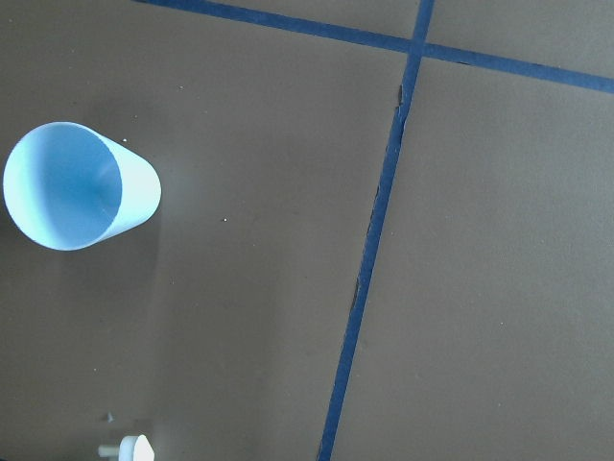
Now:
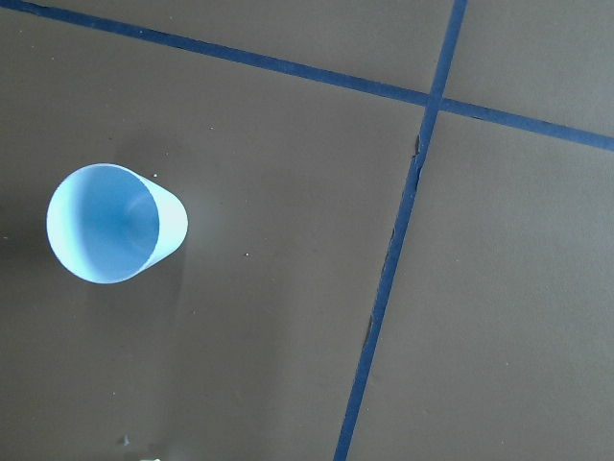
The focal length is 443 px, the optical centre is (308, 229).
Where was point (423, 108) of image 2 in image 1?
[405, 54]
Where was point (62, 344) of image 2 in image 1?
[39, 321]
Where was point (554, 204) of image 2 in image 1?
[548, 152]
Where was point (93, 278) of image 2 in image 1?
[56, 245]
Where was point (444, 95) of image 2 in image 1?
[427, 40]
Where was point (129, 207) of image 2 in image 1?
[100, 175]
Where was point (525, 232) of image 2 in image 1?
[517, 184]
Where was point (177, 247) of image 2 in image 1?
[152, 214]
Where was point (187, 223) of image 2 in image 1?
[160, 189]
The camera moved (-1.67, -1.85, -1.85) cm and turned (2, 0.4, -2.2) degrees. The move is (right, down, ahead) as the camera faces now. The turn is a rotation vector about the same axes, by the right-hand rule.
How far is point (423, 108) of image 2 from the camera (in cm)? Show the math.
In image 1: (405, 54)
Lens distortion: small
With the camera's turn undone = (405, 54) rotated by (-2, -0.4, 2.2) degrees = (407, 76)
Disparity in y = 76 - 108 = -32 px
Pixels from centre = 76 - 229 = -153 px
Depth = (focal length * move down - pixels from centre * move ahead) / disparity = (443 * (-1.85) - (-153) * (-1.85)) / (-32) = (-819.55 - 283.05) / (-32) = -1102.6 / (-32) = 34.5 cm
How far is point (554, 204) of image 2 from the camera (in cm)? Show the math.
In image 1: (548, 152)
Lens distortion: small
With the camera's turn undone = (548, 152) rotated by (-2, -0.4, 2.2) degrees = (545, 177)
Disparity in y = 177 - 204 = -27 px
Pixels from centre = 177 - 229 = -52 px
Depth = (focal length * move down - pixels from centre * move ahead) / disparity = (443 * (-1.85) - (-52) * (-1.85)) / (-27) = (-819.55 - 96.2) / (-27) = -915.75 / (-27) = 33.9 cm
